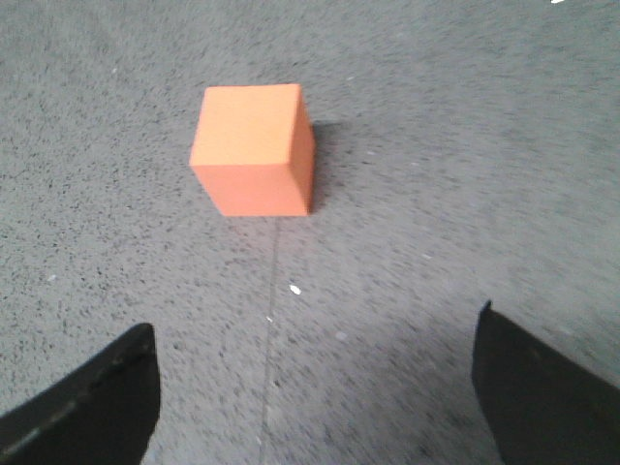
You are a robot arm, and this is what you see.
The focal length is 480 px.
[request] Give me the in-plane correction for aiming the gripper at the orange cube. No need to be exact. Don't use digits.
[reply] left four centimetres / up one centimetre
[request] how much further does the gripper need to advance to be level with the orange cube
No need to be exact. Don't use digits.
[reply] eighteen centimetres
